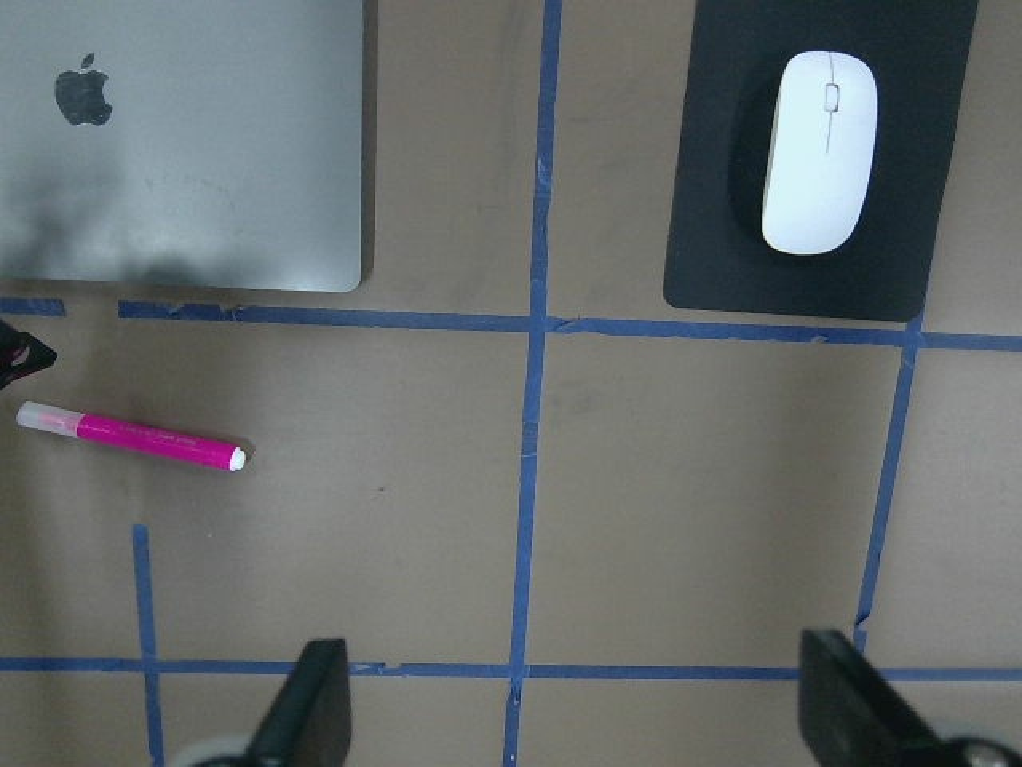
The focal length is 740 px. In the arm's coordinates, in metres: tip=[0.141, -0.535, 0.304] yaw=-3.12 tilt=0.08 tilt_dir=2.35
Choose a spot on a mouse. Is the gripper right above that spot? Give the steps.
Mouse: pixel (824, 112)
Spot straight below the gripper: (511, 402)
Gap right in the picture ≈ 0.177 m
Gap up in the picture ≈ 0.161 m
Picture right, in the arm's axes = (cos(yaw), sin(yaw)) = (cos(-3.12), sin(-3.12)) = (-1.000, -0.022)
Picture up, in the arm's axes = (-sin(yaw), cos(yaw)) = (0.022, -1.000)
Move = gap right × picture right + gap up × picture up = 0.177 × (-1.000, -0.022) + 0.161 × (0.022, -1.000) = (-0.173, -0.165) m
New position = tip + move = (0.141, -0.535) + (-0.173, -0.165) = (-0.032, -0.700) m
Distance to move = √((-0.173)² + (-0.165)²) = 0.239 m
Lined up (within 0.02 m)? 0.239 ≥ 0.02, so no
